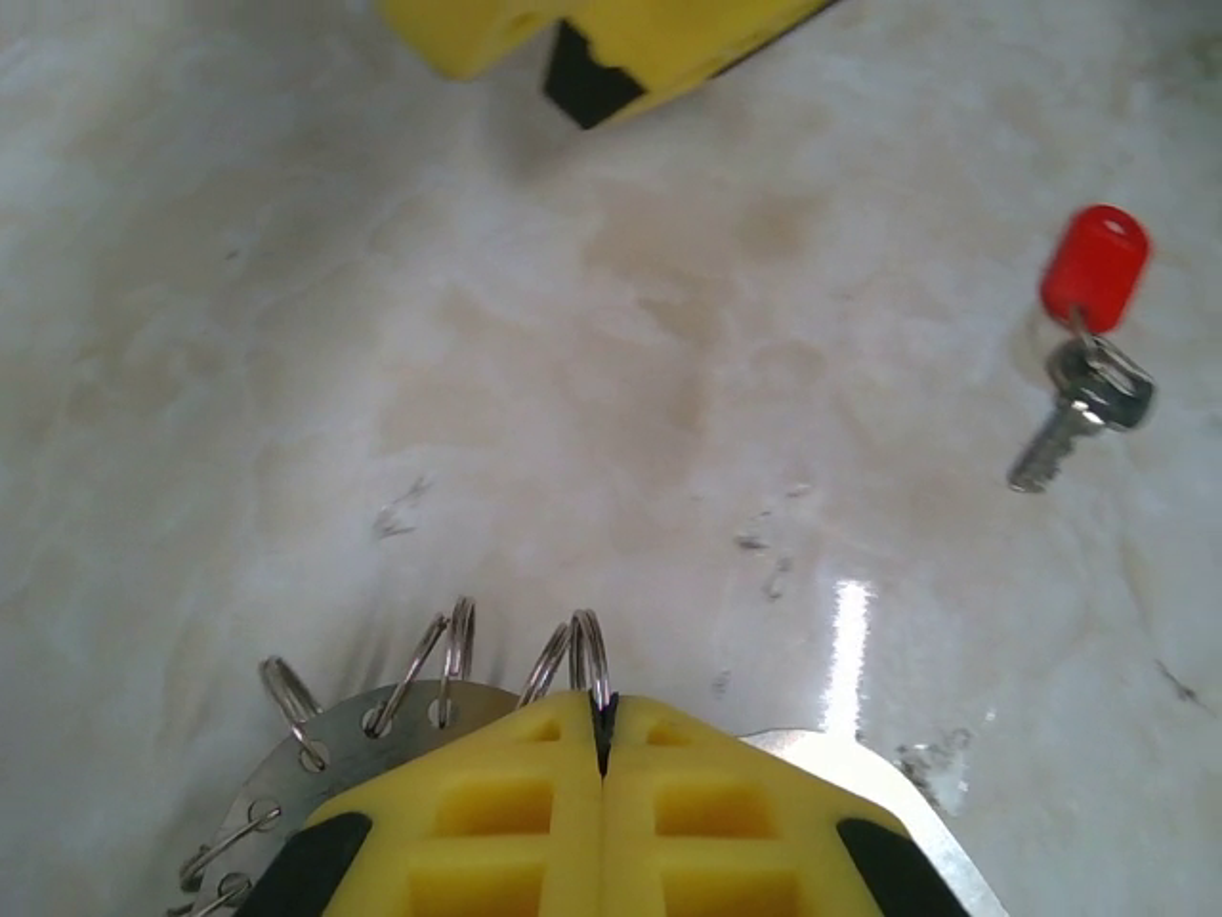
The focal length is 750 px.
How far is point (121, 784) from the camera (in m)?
0.123
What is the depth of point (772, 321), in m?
0.180
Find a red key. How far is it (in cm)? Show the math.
Location: (1096, 266)
Opposite edges: (1058, 250), (1134, 285)
Size in the image = √((1134 − 1058)² + (285 − 250)²) = 84 px
True size ≈ 2.1 cm
Depth = focal length × true size / size in the image = 750 × 2.1 / 84 = 18.8 cm
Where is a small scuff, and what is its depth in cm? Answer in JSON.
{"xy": [936, 765], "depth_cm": 14.3}
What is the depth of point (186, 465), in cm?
14.6
